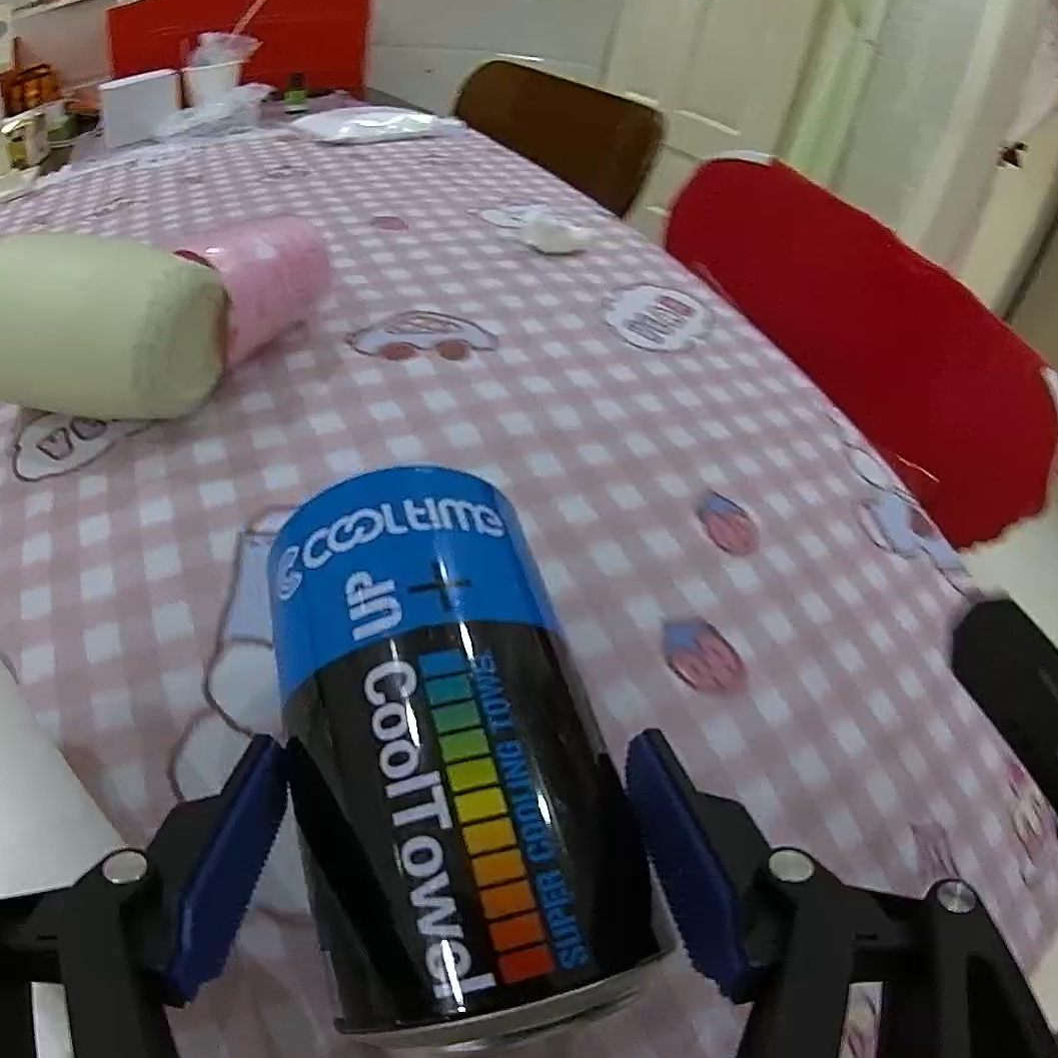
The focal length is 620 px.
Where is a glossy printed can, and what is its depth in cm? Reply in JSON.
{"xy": [473, 852], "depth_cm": 8.7}
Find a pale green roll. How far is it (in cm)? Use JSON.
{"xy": [100, 328], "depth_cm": 17.7}
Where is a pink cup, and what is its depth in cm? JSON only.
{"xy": [273, 264], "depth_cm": 22.5}
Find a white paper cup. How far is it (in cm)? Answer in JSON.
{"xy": [206, 84], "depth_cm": 52.5}
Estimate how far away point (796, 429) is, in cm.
27.8
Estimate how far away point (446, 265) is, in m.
0.332
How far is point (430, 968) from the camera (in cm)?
7.8
